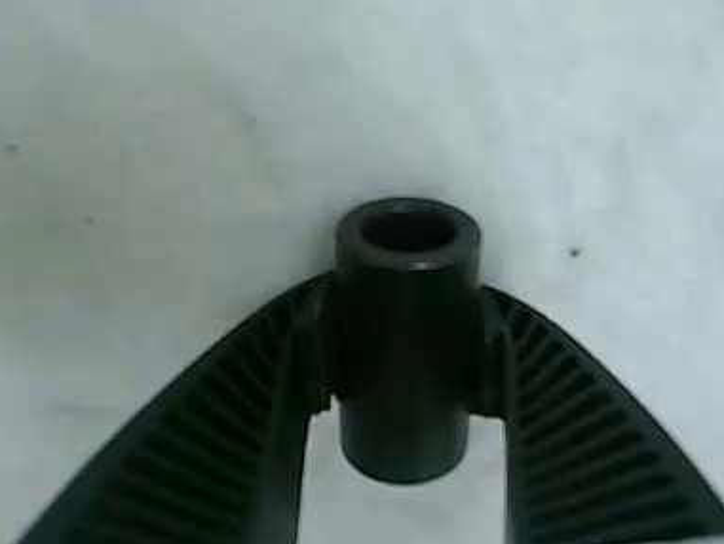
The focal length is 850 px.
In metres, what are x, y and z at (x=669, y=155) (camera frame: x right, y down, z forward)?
(0.040, -0.015, 0.108)

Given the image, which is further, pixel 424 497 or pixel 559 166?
pixel 424 497

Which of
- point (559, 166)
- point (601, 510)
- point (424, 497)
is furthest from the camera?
point (424, 497)

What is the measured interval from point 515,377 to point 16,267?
71 mm

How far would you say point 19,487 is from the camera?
0.14 metres

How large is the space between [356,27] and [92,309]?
0.06 meters

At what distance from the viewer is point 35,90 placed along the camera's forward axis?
11.3 cm

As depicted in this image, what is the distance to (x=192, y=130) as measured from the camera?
11.4cm

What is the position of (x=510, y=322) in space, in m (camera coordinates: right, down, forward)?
(0.020, 0.007, 0.116)

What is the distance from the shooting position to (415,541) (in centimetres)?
14.1

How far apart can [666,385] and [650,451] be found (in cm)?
3.2

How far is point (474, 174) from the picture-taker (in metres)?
0.11

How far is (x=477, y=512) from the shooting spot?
0.14 m

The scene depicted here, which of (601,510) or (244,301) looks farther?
(244,301)

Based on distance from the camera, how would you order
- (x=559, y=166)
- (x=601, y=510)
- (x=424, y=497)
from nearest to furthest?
(x=601, y=510) < (x=559, y=166) < (x=424, y=497)

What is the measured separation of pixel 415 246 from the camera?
117mm

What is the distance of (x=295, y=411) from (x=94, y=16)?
55 mm

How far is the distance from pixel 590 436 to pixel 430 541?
0.172 feet

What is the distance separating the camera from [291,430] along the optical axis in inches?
4.24

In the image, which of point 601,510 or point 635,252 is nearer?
point 601,510

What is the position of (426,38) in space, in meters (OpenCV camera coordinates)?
(0.008, -0.029, 0.105)

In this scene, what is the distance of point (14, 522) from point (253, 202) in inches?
2.73

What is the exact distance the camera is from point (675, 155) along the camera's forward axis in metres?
0.11
